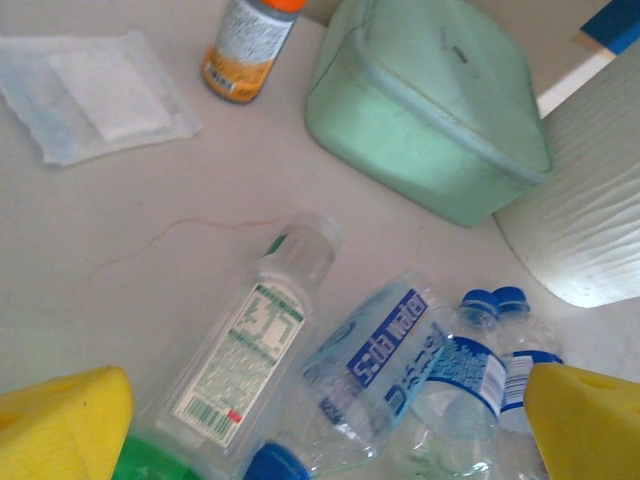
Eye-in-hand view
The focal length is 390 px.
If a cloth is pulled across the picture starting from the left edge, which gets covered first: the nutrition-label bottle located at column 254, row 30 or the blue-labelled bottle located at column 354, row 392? the nutrition-label bottle
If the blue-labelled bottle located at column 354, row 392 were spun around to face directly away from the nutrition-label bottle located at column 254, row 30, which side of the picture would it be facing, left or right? right
